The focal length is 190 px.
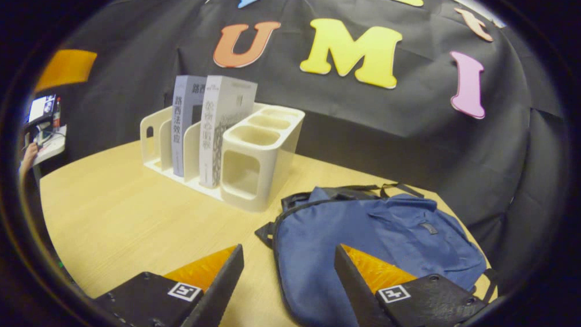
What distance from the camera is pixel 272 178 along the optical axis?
35.3 cm

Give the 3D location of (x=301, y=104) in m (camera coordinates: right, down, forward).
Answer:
(0.041, -0.251, 0.679)

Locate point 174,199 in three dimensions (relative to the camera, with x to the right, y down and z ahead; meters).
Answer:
(-0.238, 0.079, 0.331)

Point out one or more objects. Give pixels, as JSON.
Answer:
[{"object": "schoolbag", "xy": [322, 244]}]

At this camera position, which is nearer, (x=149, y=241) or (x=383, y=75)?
(x=149, y=241)

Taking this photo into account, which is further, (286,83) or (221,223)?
(286,83)

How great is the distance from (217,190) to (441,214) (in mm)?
540

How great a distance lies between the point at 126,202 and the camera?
271mm

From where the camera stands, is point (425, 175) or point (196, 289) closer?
point (196, 289)

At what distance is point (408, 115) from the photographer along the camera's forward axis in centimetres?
54.7

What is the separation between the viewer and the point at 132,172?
1.241ft

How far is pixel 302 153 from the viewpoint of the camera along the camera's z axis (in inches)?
29.33

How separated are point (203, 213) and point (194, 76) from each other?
318mm

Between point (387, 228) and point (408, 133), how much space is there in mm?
441

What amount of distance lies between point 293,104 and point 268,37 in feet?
1.261

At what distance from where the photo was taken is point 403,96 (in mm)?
537

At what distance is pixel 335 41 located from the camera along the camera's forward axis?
0.569 metres

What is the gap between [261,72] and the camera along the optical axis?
0.696 m
